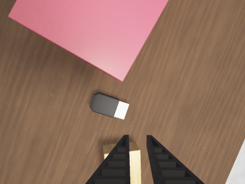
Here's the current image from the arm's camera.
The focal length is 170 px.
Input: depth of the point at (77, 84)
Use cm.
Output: The point at (77, 84) is at a depth of 24.8 cm.
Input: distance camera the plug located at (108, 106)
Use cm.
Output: In camera coordinates, the plug located at (108, 106) has a depth of 24.8 cm.
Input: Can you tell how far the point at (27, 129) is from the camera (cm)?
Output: Relative to the camera, the point at (27, 129) sits at a depth of 24.4 cm.
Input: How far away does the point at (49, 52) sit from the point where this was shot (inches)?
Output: Looking through the camera, the point at (49, 52) is about 9.3 in away.
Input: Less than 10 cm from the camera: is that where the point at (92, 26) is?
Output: No
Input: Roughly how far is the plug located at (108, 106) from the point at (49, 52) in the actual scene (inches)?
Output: The plug located at (108, 106) and the point at (49, 52) are 4.3 in apart.
